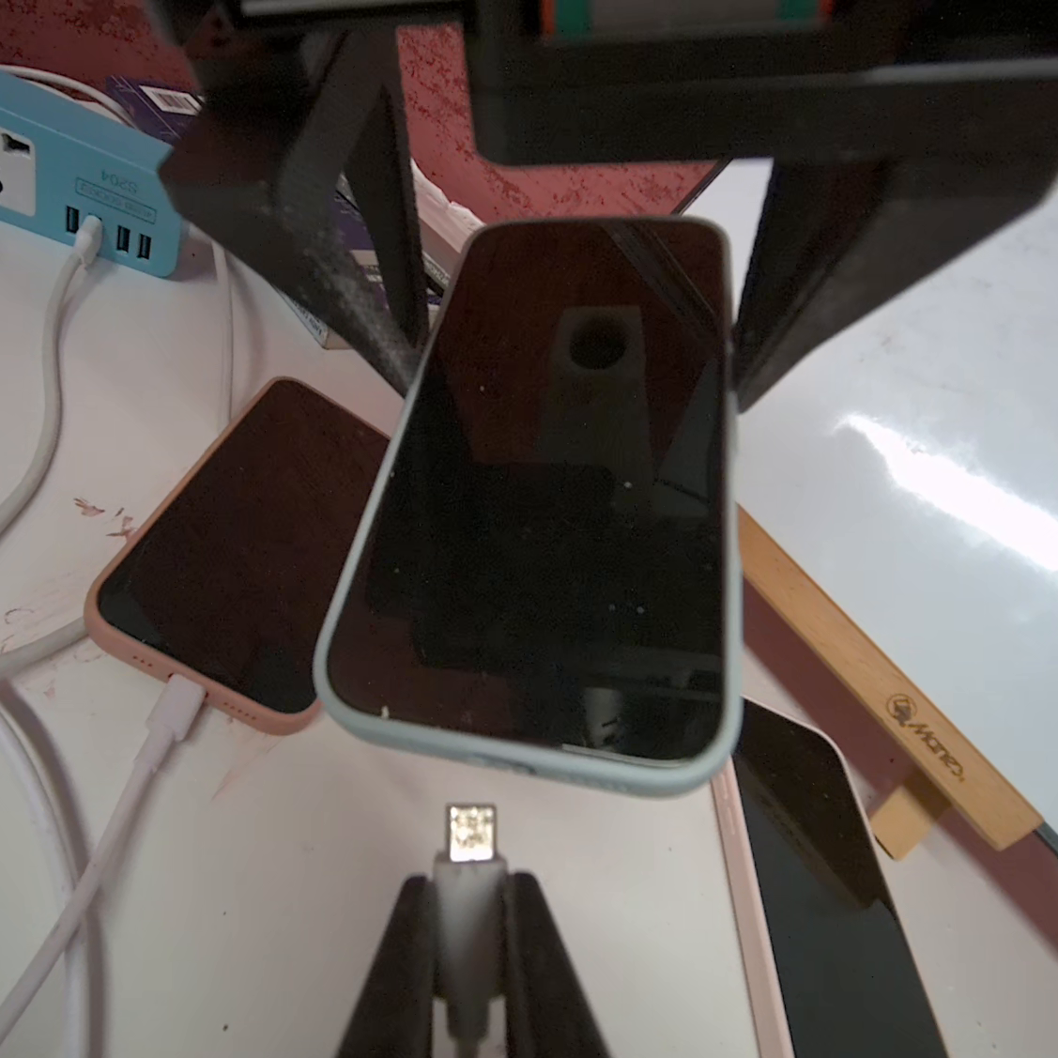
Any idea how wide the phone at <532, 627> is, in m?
0.069 m

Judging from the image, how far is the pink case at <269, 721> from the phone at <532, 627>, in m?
0.109 m or so.

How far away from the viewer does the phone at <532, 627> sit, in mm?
The depth is 107 mm.

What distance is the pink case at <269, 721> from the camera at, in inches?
Estimated at 7.3 in.

